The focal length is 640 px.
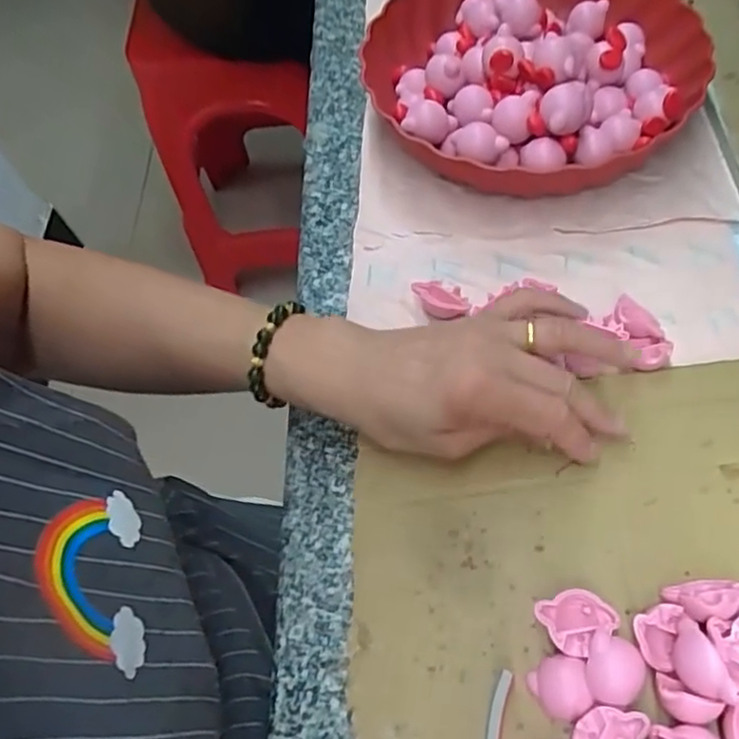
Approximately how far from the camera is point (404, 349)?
32.0 centimetres

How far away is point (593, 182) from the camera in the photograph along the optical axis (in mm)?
427

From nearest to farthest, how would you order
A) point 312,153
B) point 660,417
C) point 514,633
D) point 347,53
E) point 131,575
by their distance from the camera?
1. point 131,575
2. point 514,633
3. point 660,417
4. point 312,153
5. point 347,53

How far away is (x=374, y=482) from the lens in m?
0.354

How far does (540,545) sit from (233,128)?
1469mm

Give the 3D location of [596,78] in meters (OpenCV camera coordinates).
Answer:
(0.168, -0.213, 0.456)

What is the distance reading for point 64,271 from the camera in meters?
0.377

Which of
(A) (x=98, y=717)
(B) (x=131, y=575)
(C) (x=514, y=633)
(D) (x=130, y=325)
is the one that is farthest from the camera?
(D) (x=130, y=325)

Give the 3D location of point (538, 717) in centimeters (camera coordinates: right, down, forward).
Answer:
(7.7, 15.7, 27.7)

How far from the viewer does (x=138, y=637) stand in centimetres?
24.3

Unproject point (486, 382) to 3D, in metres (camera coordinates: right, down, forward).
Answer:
(0.056, 0.006, 0.293)

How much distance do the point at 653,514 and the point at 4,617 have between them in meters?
0.273

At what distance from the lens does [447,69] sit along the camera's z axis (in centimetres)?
45.4

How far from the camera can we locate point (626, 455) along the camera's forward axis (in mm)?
324

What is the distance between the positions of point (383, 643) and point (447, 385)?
12.7 cm

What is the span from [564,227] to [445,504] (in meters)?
0.214

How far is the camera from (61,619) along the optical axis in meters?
0.221

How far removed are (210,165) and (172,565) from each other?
60.35 inches

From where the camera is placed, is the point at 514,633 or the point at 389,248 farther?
the point at 389,248

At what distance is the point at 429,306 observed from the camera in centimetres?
39.2

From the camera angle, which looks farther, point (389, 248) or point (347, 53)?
point (347, 53)

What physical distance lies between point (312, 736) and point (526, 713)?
0.320ft

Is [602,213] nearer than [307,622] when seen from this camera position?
No
